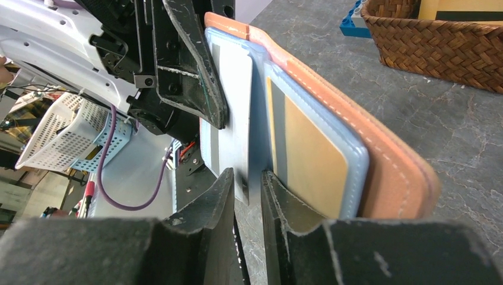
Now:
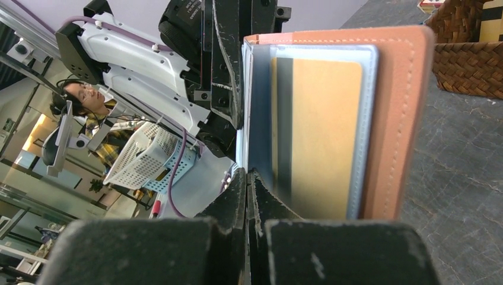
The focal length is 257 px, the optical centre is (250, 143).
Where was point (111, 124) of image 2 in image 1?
[15, 97]
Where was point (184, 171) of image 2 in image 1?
[120, 147]
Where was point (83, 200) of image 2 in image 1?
[1, 181]
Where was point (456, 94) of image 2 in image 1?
[396, 70]
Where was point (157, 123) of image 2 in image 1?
[80, 93]
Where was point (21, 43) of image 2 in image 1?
out of view
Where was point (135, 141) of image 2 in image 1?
[55, 114]
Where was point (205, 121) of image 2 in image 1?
[136, 96]
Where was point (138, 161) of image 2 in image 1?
[60, 139]
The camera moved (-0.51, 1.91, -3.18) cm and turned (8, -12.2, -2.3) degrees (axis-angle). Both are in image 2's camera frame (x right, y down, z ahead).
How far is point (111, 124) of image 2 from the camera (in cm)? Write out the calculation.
In image 1: (15, 97)
Lens distortion: small
With the camera's turn undone = (15, 97) rotated by (-8, 12.2, 2.3) degrees = (104, 131)
Disparity in x = 104 − 111 = -7 px, too small to triangulate
Estimated depth ≈ 83.4 cm
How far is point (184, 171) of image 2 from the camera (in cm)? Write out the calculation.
In image 1: (120, 147)
Lens distortion: small
With the camera's turn undone = (120, 147) rotated by (-8, 12.2, 2.3) degrees = (181, 178)
Disparity in y = 178 − 171 = 7 px, too small to triangulate
Estimated depth ≈ 87.8 cm
